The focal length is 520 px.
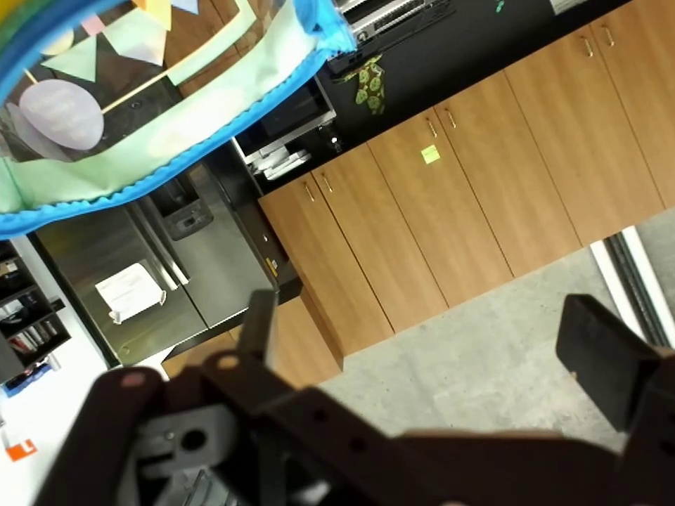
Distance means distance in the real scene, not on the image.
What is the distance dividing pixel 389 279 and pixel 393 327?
0.28 metres

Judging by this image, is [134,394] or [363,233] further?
[363,233]

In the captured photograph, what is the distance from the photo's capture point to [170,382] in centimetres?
11.3

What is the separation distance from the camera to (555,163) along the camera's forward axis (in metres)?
2.56

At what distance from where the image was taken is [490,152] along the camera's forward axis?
257.7cm

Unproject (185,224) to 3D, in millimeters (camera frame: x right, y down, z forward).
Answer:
(-739, -138, 2489)

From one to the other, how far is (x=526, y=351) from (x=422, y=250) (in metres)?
1.10

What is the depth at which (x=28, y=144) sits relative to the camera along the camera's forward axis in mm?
331

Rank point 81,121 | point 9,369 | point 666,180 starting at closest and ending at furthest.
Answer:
1. point 81,121
2. point 666,180
3. point 9,369

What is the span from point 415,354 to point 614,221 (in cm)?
138.1

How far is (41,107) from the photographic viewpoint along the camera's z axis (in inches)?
15.19

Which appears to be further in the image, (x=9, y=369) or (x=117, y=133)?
(x=9, y=369)

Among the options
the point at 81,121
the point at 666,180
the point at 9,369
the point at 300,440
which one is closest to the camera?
the point at 300,440

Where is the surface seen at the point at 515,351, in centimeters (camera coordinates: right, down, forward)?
(111.1, 62.0, 325.7)

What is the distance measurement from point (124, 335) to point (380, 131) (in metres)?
1.75

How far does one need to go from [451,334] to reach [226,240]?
1560mm

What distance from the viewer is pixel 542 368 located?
10.757 feet

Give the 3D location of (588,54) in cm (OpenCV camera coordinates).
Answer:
(117.4, -92.9, 244.0)

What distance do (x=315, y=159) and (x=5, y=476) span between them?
2.97m

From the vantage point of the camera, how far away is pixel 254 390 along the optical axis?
10.3 cm

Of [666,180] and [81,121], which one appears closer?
[81,121]

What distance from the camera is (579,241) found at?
2.63 meters

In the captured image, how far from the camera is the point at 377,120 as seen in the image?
2767 millimetres
